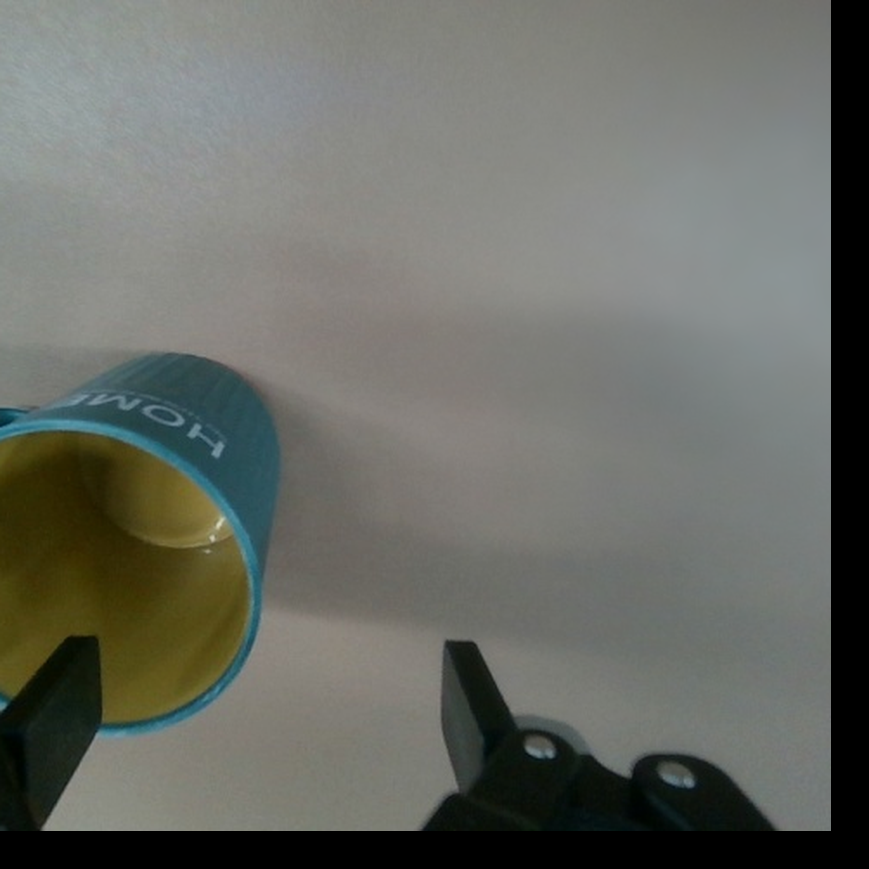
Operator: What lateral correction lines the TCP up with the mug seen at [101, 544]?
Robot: left 7cm
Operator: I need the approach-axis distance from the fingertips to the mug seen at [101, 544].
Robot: 7cm
